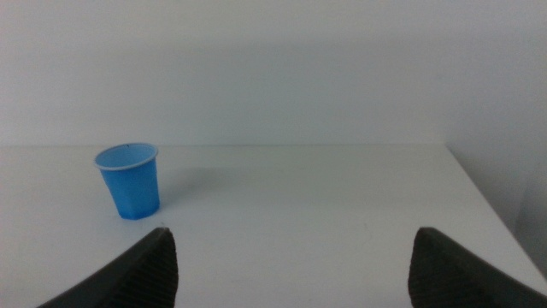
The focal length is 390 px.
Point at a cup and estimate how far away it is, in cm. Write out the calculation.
Pixel: (129, 180)
Edges: (120, 144), (153, 213)
Size in the image = √((153 - 120)² + (213 - 144)²) = 76 px
Actual size ≈ 9.5 cm
Depth = focal length × actual size / size in the image = 390 × 9.5 / 76 = 48.8 cm
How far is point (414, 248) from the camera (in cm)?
11.5
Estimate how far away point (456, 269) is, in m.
0.092
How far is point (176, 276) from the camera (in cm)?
11.8
